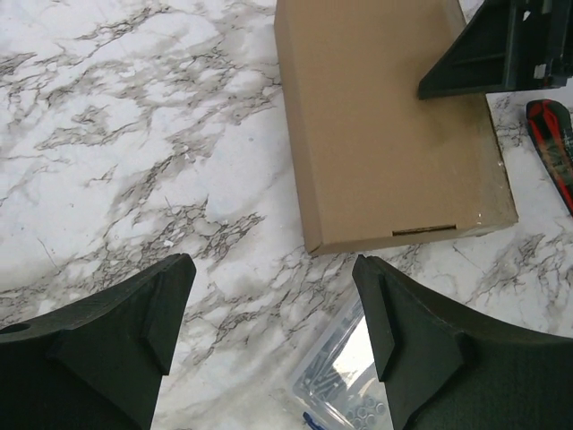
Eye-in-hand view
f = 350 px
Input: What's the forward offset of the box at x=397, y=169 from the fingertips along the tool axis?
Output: around 14.6 centimeters
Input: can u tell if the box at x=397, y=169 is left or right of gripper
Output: right
